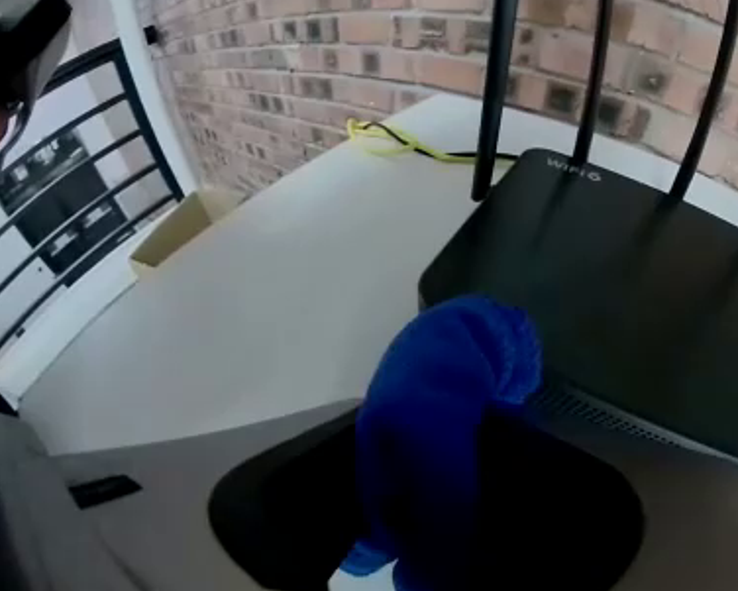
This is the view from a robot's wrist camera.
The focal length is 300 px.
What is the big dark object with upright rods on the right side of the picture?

a black WiFi router

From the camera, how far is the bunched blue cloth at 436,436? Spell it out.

Eight centimetres

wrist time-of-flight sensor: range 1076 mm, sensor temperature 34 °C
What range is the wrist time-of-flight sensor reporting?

1076 mm

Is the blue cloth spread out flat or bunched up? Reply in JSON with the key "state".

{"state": "bunched up"}

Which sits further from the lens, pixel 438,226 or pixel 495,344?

Pixel 438,226

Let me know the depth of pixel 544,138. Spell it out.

Twenty-eight centimetres

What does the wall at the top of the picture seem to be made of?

The wall seems to be made of bricks.

